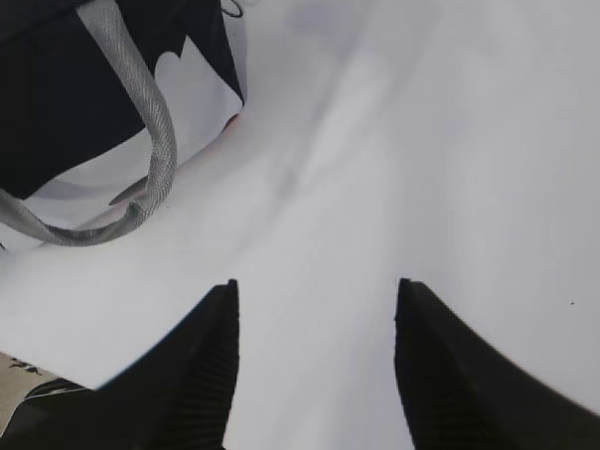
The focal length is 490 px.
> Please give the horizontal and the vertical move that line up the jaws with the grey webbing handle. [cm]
left by 10.4 cm, up by 6.2 cm
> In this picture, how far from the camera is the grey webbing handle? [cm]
about 24.7 cm
